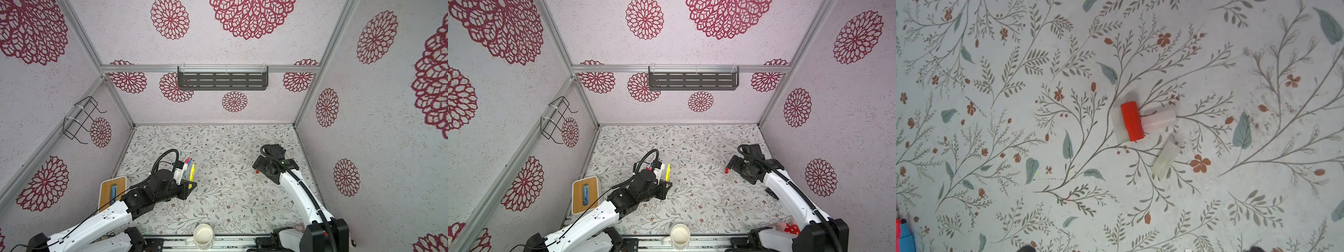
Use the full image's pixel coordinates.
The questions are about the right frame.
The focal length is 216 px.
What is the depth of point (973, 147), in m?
0.301
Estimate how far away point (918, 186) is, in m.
0.332
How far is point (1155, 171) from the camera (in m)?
0.221
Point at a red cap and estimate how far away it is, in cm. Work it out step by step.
Location: (1131, 125)
Edges: (1128, 102), (1136, 140)
Span in pixels = √((1136 − 1128)² + (140 − 102)²) = 39 px
Real span ≈ 3.8 cm
Distance = focal length × real span ÷ span in pixels = 216 × 3.8 ÷ 39 = 21.0 cm
